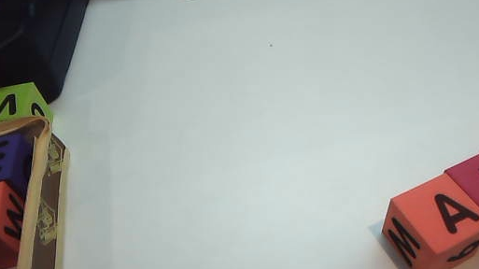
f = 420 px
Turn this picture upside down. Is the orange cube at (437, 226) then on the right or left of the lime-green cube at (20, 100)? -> left
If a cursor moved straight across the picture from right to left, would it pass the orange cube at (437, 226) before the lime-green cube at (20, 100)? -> yes
